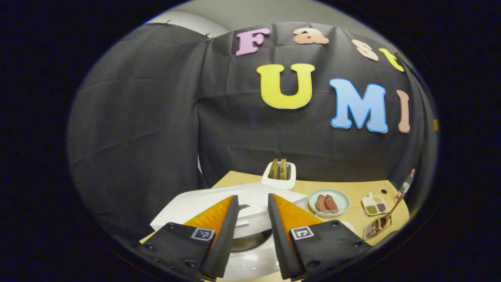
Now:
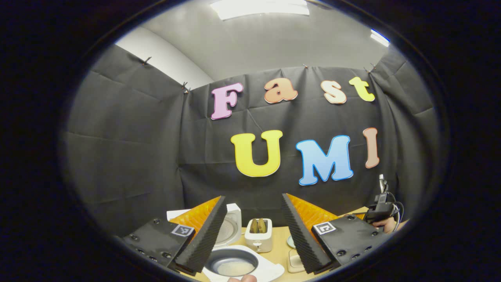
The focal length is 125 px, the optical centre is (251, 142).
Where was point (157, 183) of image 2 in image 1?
[170, 120]
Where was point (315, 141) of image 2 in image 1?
[350, 82]
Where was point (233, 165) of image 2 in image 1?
[257, 95]
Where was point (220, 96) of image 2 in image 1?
[245, 37]
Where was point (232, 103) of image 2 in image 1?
[259, 42]
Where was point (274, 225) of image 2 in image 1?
[297, 175]
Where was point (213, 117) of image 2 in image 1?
[237, 53]
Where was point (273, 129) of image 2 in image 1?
[304, 62]
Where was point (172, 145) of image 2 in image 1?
[191, 83]
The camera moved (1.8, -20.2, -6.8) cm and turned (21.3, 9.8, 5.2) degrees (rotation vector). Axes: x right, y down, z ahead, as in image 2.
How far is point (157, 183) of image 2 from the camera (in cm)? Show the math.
Same point in image 1: (170, 120)
Lens distortion: too large to triangulate
Depth ~ 68.0 cm
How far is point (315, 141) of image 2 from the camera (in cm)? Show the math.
Same point in image 1: (350, 82)
Lens distortion: too large to triangulate
Depth ~ 69.4 cm
